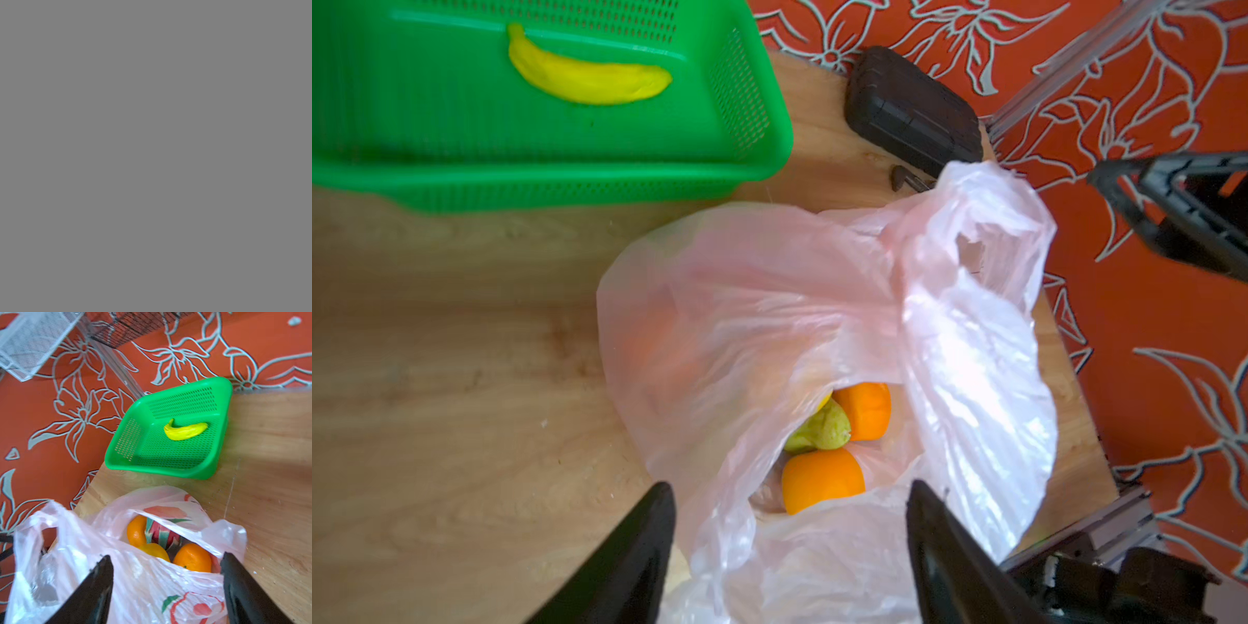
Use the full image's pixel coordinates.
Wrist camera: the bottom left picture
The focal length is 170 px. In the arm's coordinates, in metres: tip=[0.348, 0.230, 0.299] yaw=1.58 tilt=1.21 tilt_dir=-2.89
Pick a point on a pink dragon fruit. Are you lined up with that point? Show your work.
Pink dragon fruit: pixel (160, 534)
Where the gripper would land if lowered straight down: (259, 593)
Gap right in the image: about -0.144 m
Gap up in the image: about 0.092 m
Image right, in the arm's axes = (cos(yaw), sin(yaw)) = (cos(1.58), sin(1.58)) = (-0.009, 1.000)
Image up, in the arm's axes = (-sin(yaw), cos(yaw)) = (-1.000, -0.009)
Move = gap right * image right + gap up * image up = -0.144 * (-0.009, 1.000) + 0.092 * (-1.000, -0.009) = (-0.091, -0.145) m
New position = tip + move = (0.348, 0.230) + (-0.091, -0.145) = (0.257, 0.085) m
Length of the move = sqrt((-0.091)^2 + (-0.145)^2) = 0.171 m
Lined up (within 0.02 m)? 0.171 >= 0.02, so no
